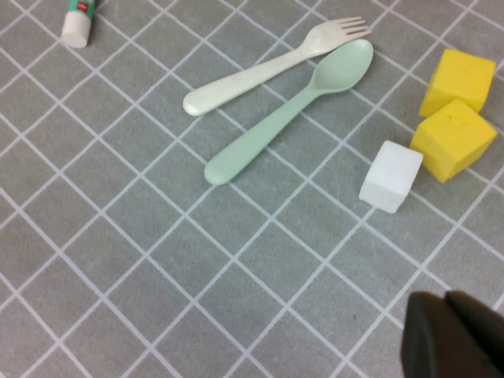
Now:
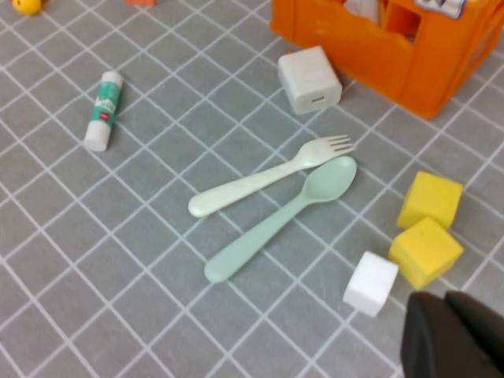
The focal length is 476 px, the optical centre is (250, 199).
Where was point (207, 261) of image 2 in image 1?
[207, 163]
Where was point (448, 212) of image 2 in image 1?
[479, 93]
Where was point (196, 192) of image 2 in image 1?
[191, 89]
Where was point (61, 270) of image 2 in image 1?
[47, 178]
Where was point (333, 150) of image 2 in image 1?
[346, 34]
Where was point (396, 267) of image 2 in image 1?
[420, 156]
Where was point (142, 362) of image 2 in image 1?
[141, 269]
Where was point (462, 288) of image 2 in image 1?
[492, 180]
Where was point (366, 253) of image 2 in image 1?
[386, 142]
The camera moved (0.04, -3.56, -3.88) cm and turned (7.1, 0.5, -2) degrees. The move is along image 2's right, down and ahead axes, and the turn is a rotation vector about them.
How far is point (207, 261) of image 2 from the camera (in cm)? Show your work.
In image 1: (207, 163)
Lens distortion: small
Without the rotation = (207, 163) rotated by (-7.1, -0.5, 2) degrees = (203, 221)
Shift in y = 221 − 261 = -40 px
Pixels from centre = 221 − 199 = 22 px
Depth = (focal length × move down − pixels from centre × move ahead) / shift = (476 × (-3.56) − 22 × (-3.88)) / (-40) = (-1694.56 − (-85.36)) / (-40) = -1609.2 / (-40) = 40.2 cm
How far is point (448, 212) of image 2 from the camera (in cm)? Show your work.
In image 1: (479, 93)
Lens distortion: small
Without the rotation = (479, 93) rotated by (-7.1, -0.5, 2) degrees = (472, 162)
Shift in y = 162 − 212 = -50 px
Pixels from centre = 162 − 199 = -37 px
Depth = (focal length × move down − pixels from centre × move ahead) / shift = (476 × (-3.56) − (-37) × (-3.88)) / (-50) = (-1694.56 − 143.56) / (-50) = -1838.12 / (-50) = 36.8 cm
